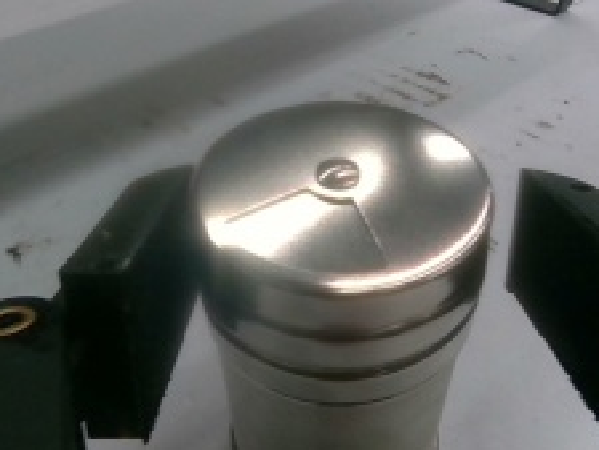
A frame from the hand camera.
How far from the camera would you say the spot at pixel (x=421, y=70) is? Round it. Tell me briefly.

Roughly 26 centimeters from the viewpoint.

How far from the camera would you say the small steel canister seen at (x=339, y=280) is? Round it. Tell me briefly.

Roughly 6 centimeters from the viewpoint.

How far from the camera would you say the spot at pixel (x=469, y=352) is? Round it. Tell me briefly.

Roughly 15 centimeters from the viewpoint.

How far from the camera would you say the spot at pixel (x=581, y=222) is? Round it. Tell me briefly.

Roughly 8 centimeters from the viewpoint.

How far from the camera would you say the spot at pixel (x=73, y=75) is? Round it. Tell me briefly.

Roughly 26 centimeters from the viewpoint.

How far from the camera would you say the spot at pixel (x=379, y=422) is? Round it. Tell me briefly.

Roughly 8 centimeters from the viewpoint.

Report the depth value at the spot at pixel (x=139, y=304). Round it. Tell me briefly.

7 centimeters, roughly.

